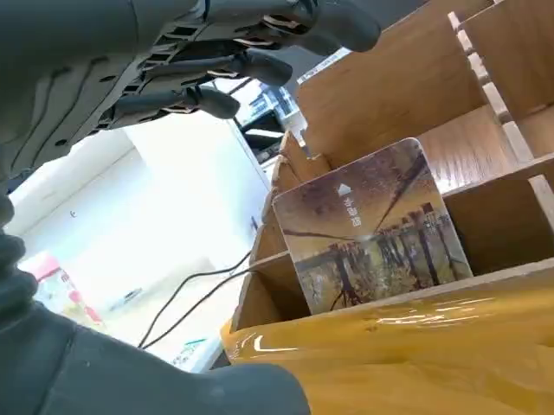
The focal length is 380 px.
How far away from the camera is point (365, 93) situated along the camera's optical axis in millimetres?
202

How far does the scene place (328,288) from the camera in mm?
112

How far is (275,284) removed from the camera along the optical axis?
12.9 centimetres

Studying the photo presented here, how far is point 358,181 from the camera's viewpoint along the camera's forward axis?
4.09 inches

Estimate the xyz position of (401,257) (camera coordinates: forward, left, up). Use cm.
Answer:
(10.0, -3.3, -1.3)

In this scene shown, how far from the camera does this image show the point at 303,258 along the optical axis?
11.5cm

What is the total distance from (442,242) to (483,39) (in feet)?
0.342

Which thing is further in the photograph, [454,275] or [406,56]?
[406,56]

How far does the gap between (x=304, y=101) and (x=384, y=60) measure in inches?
1.84

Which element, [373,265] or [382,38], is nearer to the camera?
[373,265]

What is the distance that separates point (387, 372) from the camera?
3.44 inches

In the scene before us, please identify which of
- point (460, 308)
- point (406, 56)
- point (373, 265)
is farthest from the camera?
point (406, 56)

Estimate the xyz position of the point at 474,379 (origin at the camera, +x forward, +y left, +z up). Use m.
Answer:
(0.080, -0.042, -0.037)

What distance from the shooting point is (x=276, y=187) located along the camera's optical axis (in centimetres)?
16.2

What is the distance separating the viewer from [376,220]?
0.336 feet

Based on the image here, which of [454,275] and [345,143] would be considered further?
[345,143]

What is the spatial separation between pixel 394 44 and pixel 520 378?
163 millimetres

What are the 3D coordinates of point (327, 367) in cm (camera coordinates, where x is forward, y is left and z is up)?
(9.4, -1.3, -4.0)

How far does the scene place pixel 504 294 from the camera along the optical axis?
7.1cm

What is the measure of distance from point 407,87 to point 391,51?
20 millimetres

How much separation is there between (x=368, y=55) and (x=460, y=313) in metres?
0.156

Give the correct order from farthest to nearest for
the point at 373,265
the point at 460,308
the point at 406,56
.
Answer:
the point at 406,56 > the point at 373,265 > the point at 460,308
